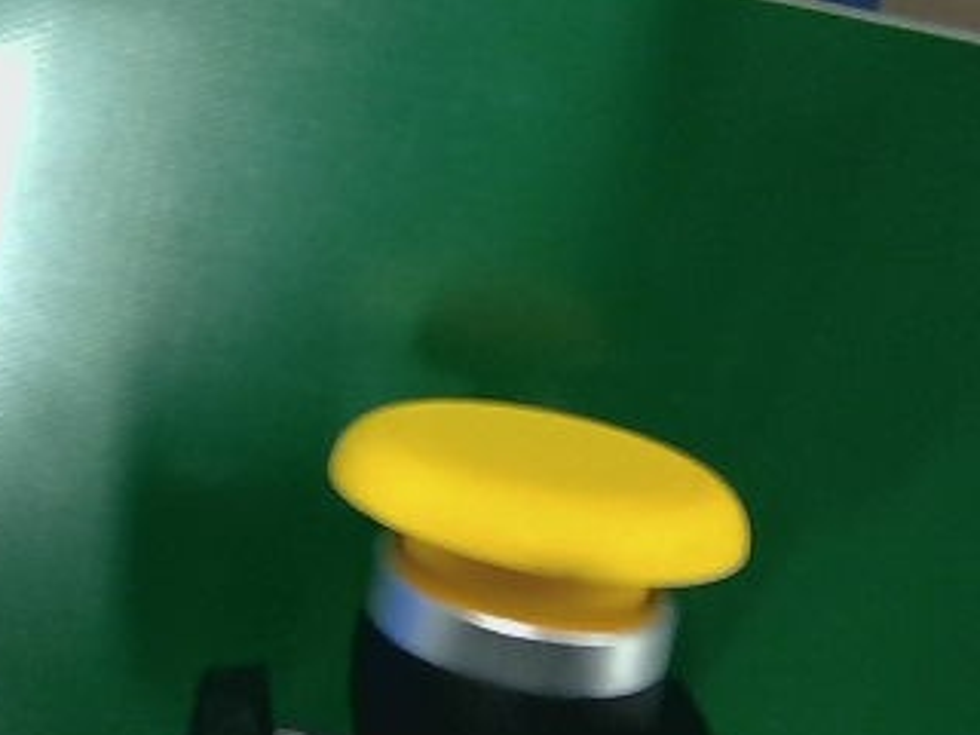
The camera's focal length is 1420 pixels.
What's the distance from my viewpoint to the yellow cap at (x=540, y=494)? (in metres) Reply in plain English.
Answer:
The distance between the lens and the yellow cap at (x=540, y=494) is 0.138 m.
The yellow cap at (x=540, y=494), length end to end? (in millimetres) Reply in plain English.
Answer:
Tip to tip, the yellow cap at (x=540, y=494) measures about 42 mm.
